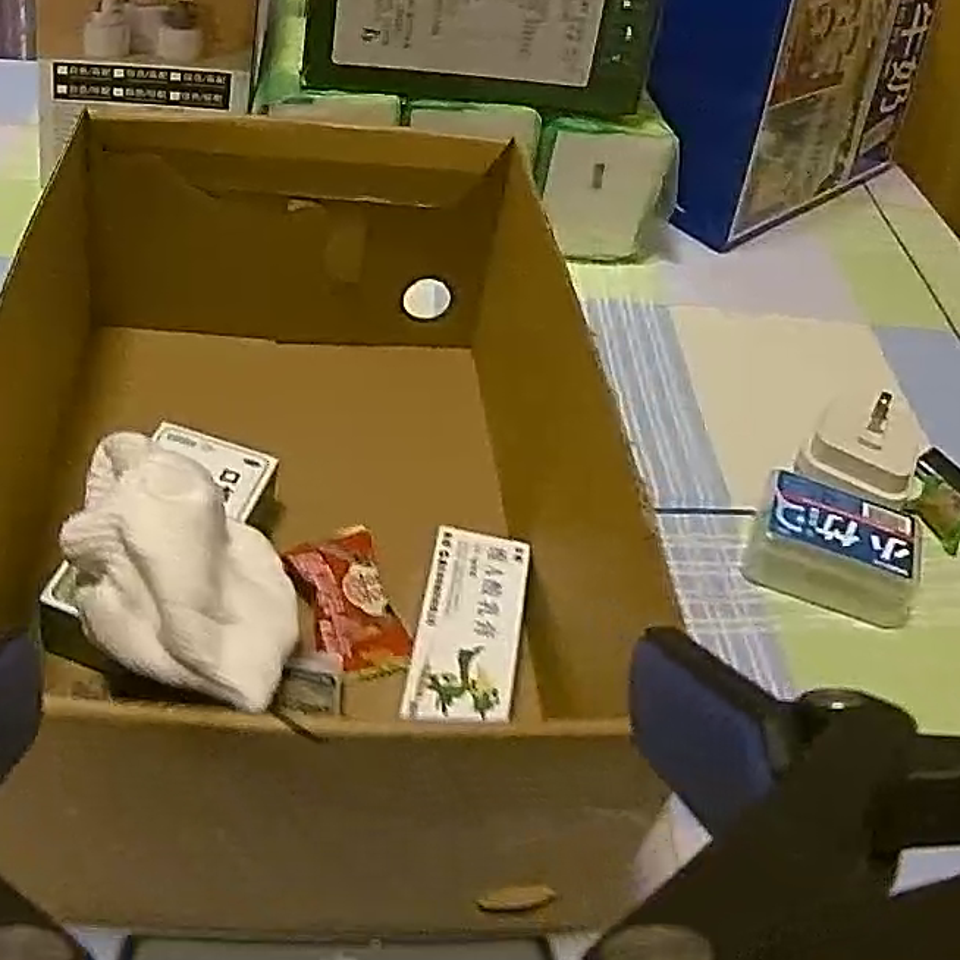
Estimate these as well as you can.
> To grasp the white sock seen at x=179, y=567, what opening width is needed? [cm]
Around 9.1 cm across.
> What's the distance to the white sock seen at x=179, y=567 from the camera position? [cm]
About 35.9 cm.
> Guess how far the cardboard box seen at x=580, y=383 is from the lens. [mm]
Roughly 397 mm from the viewpoint.
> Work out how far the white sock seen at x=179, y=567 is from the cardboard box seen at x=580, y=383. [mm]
Just about 159 mm.
